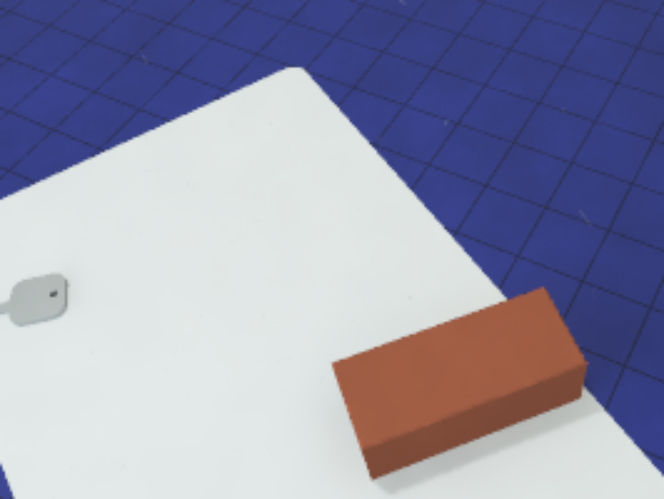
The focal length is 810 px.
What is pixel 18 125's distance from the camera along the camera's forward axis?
53.6 centimetres

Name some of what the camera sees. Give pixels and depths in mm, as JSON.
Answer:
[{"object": "block", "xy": [460, 380], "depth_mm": 342}, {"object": "key", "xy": [31, 300], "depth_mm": 448}]

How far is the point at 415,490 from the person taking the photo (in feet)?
1.162

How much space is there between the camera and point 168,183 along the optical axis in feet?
1.600

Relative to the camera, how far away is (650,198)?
16.81 inches

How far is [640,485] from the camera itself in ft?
1.104

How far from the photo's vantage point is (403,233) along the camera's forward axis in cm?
43.9
